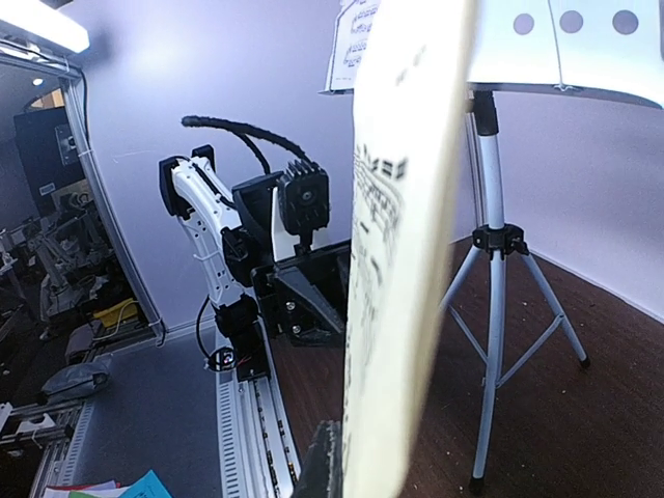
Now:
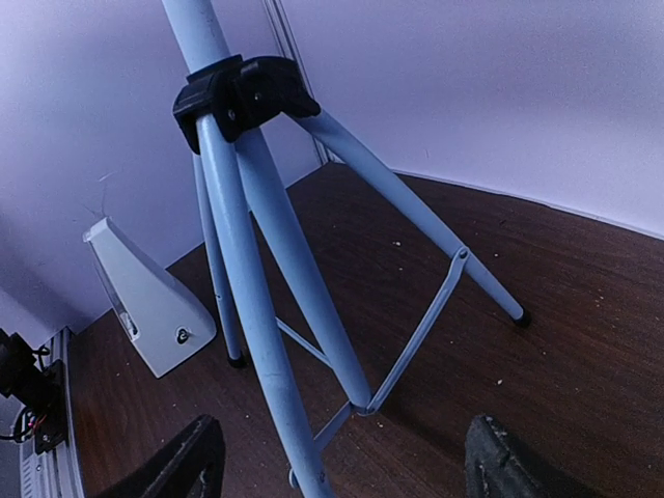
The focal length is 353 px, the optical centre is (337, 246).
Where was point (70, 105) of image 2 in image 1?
[312, 144]
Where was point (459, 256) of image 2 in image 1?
[559, 316]
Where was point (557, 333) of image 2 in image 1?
[602, 375]
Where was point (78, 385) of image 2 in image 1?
[278, 343]
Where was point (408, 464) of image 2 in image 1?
[507, 419]
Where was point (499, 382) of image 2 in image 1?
[563, 391]
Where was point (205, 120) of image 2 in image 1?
[497, 251]
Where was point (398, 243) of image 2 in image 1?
[525, 303]
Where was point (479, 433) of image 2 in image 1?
on the gripper
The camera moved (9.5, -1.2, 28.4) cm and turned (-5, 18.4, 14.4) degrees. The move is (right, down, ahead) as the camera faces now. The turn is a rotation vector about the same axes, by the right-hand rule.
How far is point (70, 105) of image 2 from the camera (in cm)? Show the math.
In image 1: (312, 144)
Lens distortion: too large to triangulate
Depth by eye ≈ 47.8 cm
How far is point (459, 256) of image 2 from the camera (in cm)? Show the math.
In image 1: (559, 316)
Lens distortion: too large to triangulate
Depth by eye ≈ 22.3 cm
